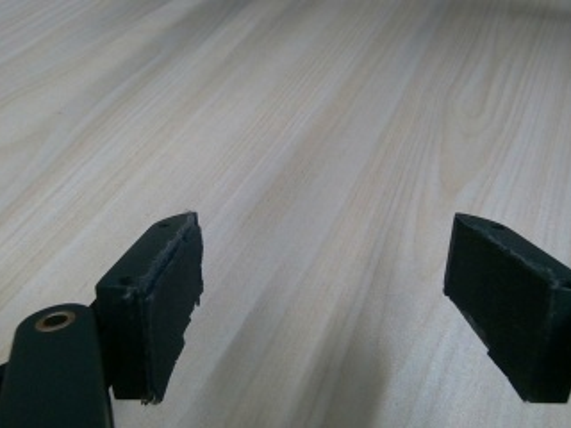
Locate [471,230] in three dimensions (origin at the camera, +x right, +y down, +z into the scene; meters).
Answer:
(0.043, 0.004, 0.088)

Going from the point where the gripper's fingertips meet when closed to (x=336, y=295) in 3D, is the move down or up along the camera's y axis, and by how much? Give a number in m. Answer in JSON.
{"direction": "down", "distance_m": 0.021}

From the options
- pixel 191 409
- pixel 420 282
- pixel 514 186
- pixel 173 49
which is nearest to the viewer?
pixel 191 409

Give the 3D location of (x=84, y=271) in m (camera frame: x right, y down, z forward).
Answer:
(-0.071, 0.020, 0.137)

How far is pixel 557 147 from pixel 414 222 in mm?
88

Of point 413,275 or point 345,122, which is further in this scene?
point 345,122

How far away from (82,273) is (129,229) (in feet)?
0.07

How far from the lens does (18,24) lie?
0.21 metres

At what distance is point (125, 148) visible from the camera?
168mm

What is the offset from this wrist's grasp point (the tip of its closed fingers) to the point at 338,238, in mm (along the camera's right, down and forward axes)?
(9, 2, 35)

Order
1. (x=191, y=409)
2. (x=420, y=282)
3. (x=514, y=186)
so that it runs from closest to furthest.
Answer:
(x=191, y=409), (x=420, y=282), (x=514, y=186)

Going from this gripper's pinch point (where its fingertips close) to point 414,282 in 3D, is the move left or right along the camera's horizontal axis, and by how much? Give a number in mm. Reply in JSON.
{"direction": "right", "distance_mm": 36}

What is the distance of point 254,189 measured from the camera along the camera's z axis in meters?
0.16

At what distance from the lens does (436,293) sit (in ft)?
0.45

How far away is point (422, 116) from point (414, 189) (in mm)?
46

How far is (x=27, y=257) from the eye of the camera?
139 mm

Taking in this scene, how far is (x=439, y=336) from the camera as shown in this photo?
0.424 feet

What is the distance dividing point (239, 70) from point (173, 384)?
151mm

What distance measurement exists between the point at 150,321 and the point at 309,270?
3.23 inches

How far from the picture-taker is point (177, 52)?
0.674 ft

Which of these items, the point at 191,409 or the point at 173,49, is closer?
the point at 191,409

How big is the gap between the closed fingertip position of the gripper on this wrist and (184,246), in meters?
0.04

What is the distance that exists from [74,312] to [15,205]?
0.370 feet

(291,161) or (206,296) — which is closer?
(206,296)

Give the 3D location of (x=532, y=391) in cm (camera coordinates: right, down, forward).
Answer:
(4.6, 3.3, 7.1)

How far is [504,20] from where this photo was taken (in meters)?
0.24

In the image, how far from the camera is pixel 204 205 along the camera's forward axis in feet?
0.51
